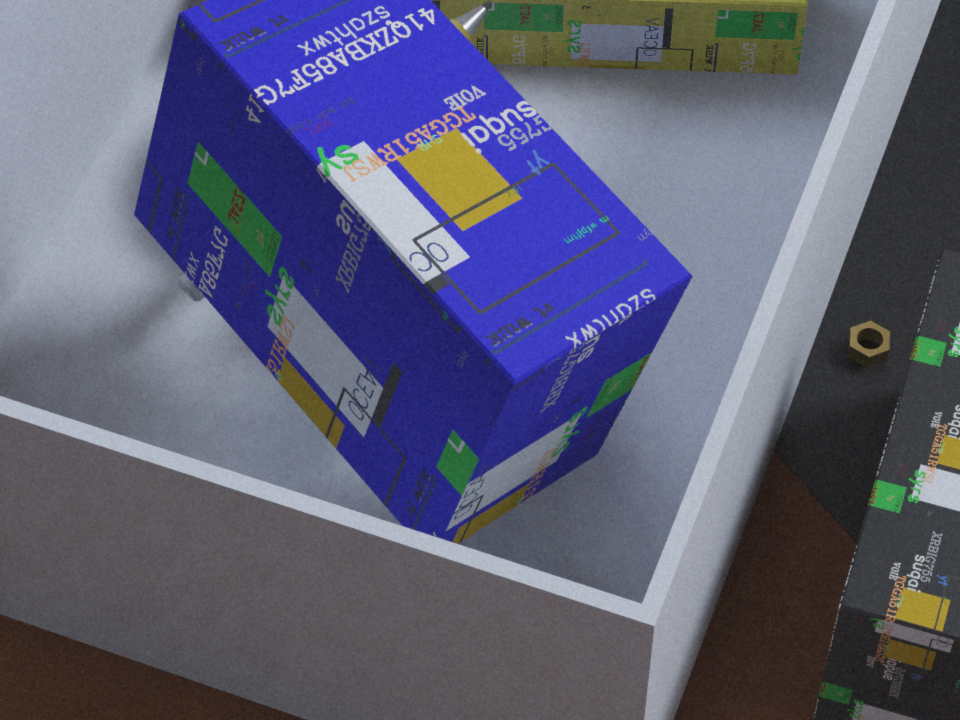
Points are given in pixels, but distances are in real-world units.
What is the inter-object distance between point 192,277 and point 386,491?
3.58 inches

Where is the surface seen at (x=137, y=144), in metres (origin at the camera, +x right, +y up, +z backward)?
(-0.120, 0.075, -0.870)

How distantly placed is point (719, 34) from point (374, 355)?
0.247m

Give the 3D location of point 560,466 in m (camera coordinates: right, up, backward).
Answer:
(0.023, -0.031, -0.727)

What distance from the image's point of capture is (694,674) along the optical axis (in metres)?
0.752

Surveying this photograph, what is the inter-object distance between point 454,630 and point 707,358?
0.186 m

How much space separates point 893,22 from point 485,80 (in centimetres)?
14.4

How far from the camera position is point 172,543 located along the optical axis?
68.5cm

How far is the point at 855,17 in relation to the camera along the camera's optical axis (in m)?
0.904

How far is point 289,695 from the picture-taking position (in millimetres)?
734

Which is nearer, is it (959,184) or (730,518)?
(730,518)

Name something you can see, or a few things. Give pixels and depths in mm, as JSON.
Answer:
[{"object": "box", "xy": [403, 248], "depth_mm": 653}]

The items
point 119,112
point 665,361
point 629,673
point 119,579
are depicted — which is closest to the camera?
point 629,673

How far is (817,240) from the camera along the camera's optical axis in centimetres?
73.4

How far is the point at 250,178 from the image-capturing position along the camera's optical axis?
2.268 feet

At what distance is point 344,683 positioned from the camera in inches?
28.11

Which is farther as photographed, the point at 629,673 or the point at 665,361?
the point at 665,361

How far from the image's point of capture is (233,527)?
26.15 inches
